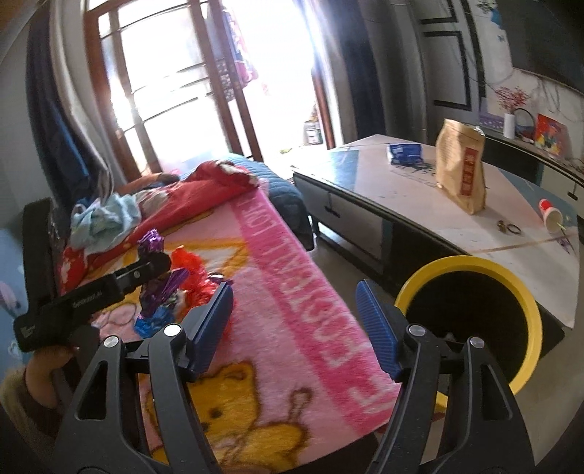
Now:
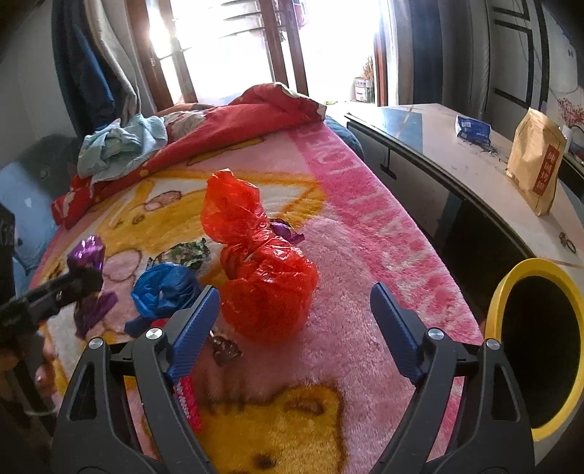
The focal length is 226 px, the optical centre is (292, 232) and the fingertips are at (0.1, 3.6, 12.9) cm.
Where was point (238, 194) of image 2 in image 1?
[189, 261]
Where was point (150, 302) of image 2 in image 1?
[147, 329]
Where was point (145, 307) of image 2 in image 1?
[144, 332]
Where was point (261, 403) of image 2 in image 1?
[210, 377]
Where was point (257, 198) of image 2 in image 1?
[200, 262]
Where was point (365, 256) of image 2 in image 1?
[270, 287]
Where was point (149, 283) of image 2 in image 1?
[144, 319]
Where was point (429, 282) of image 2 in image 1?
[312, 297]
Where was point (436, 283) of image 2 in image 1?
[316, 296]
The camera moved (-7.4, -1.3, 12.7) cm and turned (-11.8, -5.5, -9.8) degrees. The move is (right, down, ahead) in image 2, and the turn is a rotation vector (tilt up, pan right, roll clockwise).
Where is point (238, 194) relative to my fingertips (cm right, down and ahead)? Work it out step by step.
Same point in image 1: (189, 261)
Lens distortion: too large to triangulate
Depth ≈ 18.7 cm
Right of the camera = (x - centre x) × depth / focal length = (238 - 292) × 18.7 / 226 = -4.5 cm
Down from the camera = (y - centre y) × depth / focal length = (194 - 232) × 18.7 / 226 = -3.1 cm
Offset = (right, down, depth) - fingertips = (-4.5, -3.1, 18.7) - (0.1, 3.6, 12.9) = (-4.6, -6.7, 5.8) cm
Is that point where the fingertips would close? no
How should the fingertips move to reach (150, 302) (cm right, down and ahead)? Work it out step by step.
Same point in image 1: (147, 329)
Lens distortion: too large to triangulate
Depth ≈ 16.1 cm
Right of the camera ≈ -12.3 cm
Down from the camera ≈ 6.2 cm
Offset = (right, down, depth) - fingertips = (-12.3, 6.2, 16.1) - (0.1, 3.6, 12.9) = (-12.4, 2.6, 3.2) cm
Is that point where the fingertips would close? no
